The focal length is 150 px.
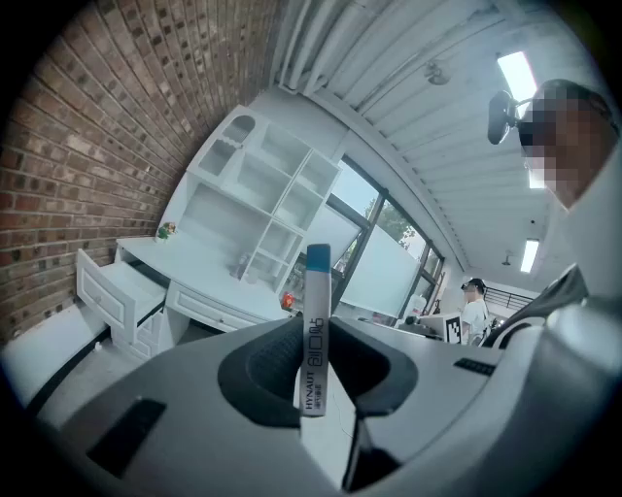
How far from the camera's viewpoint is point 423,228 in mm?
2450

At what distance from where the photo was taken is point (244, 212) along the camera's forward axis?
3.909 feet

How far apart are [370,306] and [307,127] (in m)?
2.626

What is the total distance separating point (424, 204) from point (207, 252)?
9.479 ft

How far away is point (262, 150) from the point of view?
112.7 centimetres

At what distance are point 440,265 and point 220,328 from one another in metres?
4.285

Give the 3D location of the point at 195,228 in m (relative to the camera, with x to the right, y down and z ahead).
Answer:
(-0.997, -0.158, 1.059)

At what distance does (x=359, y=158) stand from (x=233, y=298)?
2.090 metres

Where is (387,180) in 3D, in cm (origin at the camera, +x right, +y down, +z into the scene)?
(108.6, -97.6, 189.1)

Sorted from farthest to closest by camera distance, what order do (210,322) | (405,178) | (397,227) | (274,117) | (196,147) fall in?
(397,227), (405,178), (274,117), (196,147), (210,322)

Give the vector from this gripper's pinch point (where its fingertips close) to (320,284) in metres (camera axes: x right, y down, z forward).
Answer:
(-0.002, -0.024, 0.003)

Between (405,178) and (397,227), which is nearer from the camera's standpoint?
(405,178)

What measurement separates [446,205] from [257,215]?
2822 mm

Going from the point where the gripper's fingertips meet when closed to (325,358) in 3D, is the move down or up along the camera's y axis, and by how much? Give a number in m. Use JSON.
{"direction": "down", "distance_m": 0.032}

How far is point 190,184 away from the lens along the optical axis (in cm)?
86.1

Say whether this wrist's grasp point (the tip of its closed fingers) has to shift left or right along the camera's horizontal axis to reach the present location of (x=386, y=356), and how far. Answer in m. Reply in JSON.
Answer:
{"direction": "right", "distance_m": 0.027}

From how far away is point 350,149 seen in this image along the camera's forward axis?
1.664 meters

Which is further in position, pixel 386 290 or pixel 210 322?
pixel 386 290

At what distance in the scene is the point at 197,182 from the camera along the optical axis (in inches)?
37.21

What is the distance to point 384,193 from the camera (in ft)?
6.671

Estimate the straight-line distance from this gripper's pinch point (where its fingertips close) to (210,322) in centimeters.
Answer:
76.4

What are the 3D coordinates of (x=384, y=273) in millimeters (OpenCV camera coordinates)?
(1167, 427, 2226)

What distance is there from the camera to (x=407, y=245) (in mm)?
2403

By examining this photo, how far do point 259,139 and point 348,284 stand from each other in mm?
1943

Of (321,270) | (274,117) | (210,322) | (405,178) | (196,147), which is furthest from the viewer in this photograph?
(405,178)

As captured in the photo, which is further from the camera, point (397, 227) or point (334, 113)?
point (397, 227)

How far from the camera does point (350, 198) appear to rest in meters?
1.883
